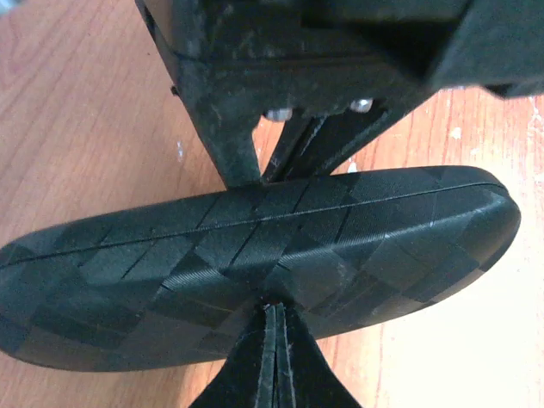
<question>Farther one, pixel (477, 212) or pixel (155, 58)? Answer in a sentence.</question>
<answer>My answer is pixel (155, 58).</answer>
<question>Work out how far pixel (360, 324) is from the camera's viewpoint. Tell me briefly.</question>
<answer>About 11.3 centimeters.</answer>
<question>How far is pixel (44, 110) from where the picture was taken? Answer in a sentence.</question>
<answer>Pixel (44, 110) sits about 15.1 centimeters away.</answer>
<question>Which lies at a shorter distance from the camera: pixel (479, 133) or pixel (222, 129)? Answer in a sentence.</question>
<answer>Pixel (222, 129) is in front.</answer>
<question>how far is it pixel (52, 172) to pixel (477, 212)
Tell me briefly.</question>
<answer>Somewhere around 16.0 centimeters.</answer>
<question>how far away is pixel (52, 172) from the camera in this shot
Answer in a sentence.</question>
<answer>It's 14.4 centimeters away.</answer>
